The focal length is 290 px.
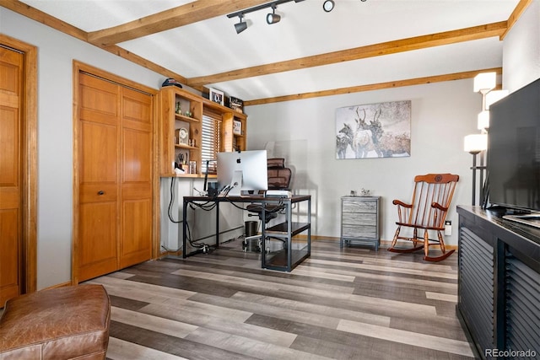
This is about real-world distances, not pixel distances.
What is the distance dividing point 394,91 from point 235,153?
276 centimetres

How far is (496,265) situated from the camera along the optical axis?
51.1 inches

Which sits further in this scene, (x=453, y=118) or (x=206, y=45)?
(x=453, y=118)

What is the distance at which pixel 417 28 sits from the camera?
2.91 meters

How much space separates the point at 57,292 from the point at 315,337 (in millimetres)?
1519

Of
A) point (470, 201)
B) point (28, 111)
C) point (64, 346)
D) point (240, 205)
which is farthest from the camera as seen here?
point (240, 205)

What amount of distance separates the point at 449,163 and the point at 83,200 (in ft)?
15.5

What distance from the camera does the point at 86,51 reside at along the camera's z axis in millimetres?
2947

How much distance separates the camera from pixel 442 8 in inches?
101

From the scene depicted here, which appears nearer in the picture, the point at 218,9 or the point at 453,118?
the point at 218,9

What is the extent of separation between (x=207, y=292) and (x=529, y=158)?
2408mm

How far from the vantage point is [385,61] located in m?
3.76

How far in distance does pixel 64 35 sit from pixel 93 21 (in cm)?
31

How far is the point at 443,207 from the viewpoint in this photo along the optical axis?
374 centimetres

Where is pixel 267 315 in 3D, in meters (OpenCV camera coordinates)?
(-0.02, 0.99, 2.14)

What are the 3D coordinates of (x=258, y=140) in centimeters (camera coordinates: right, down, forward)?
(-21, -74, 551)

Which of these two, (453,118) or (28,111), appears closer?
(28,111)

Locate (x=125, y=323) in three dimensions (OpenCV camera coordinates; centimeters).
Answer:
(-100, 100, 204)

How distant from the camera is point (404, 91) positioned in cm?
449

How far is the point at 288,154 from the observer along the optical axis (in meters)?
5.27

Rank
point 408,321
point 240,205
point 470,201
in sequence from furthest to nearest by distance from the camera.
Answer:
point 240,205 → point 470,201 → point 408,321

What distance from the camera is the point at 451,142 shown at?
4262 mm

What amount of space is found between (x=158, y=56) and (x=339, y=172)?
316 cm
